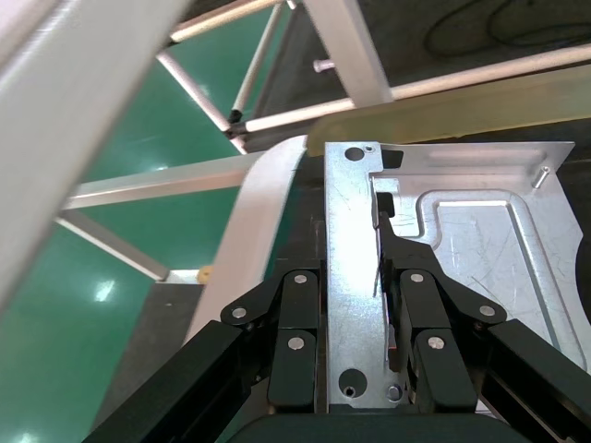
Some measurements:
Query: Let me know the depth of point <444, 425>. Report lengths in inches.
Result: 2.6
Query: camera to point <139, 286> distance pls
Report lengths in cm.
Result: 110.0
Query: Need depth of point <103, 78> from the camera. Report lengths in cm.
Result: 12.8
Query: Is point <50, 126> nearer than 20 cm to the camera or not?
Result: Yes.
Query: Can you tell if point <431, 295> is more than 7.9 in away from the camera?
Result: No.
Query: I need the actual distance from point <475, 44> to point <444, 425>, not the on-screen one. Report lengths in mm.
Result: 954
